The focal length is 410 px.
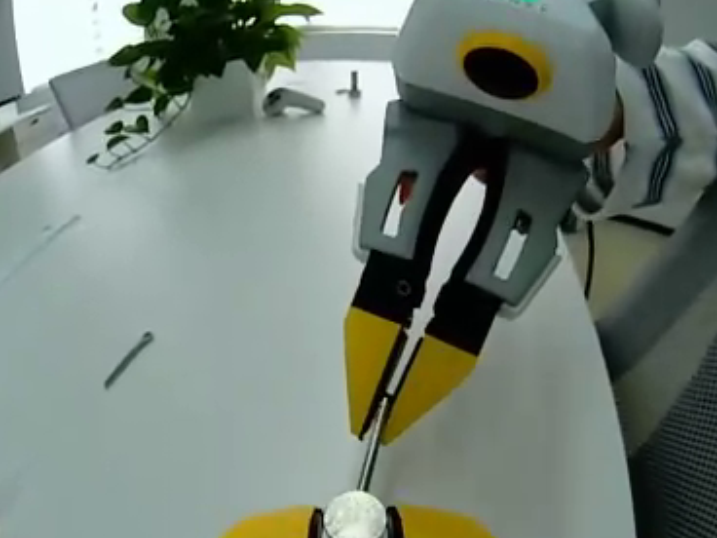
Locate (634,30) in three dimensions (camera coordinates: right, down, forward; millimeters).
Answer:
(85, -78, 91)

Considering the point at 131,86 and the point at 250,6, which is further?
the point at 131,86

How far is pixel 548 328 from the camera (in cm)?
27.4

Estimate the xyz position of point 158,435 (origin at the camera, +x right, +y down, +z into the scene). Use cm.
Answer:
(-11.2, 9.0, 19.7)

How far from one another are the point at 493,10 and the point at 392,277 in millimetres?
96

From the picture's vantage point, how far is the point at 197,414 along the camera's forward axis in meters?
0.211

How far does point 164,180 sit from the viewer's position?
0.514 metres

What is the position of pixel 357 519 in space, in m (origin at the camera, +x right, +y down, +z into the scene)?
(0.000, 0.077, 0.110)

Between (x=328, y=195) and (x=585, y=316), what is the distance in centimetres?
28.6

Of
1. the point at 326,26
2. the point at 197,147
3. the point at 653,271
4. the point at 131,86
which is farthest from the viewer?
the point at 326,26

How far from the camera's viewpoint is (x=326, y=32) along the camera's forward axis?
209.7 cm

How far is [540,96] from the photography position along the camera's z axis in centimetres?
10.9

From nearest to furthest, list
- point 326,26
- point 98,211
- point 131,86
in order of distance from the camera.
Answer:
point 98,211 → point 131,86 → point 326,26

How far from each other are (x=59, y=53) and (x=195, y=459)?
151.80 inches

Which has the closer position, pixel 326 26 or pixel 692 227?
pixel 692 227

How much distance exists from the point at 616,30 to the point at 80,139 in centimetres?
110.8

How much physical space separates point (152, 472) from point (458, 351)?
0.166 m

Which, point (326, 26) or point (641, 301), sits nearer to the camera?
point (641, 301)

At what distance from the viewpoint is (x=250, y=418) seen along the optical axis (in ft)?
0.691

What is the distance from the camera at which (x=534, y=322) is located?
0.914ft

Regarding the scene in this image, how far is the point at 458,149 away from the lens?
0.151 m

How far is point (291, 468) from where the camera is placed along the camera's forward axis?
185 mm

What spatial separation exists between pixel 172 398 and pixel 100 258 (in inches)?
8.55
